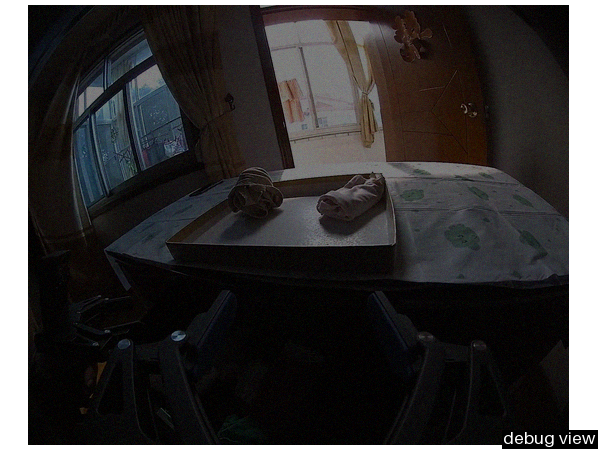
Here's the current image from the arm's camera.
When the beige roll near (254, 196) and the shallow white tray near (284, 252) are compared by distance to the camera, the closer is the shallow white tray.
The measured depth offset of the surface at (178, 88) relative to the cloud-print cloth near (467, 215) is 61.8 cm.
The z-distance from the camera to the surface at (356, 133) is 259.5 cm.
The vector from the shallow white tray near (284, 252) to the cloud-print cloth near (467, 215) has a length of 24.9 cm.
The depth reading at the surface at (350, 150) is 269.5 cm.
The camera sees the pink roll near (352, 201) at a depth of 25.9 cm.
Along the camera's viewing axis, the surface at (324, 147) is 265.4 cm out.
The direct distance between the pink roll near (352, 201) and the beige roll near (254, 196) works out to 15.2 cm.
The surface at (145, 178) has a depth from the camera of 121.4 cm.
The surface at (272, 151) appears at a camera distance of 119.9 cm.
